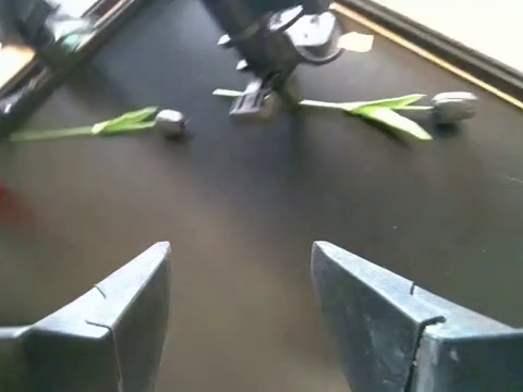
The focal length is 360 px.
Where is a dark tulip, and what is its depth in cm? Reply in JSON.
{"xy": [452, 103], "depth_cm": 42.1}
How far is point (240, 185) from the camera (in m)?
0.483
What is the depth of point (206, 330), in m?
0.430
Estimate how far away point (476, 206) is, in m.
0.400
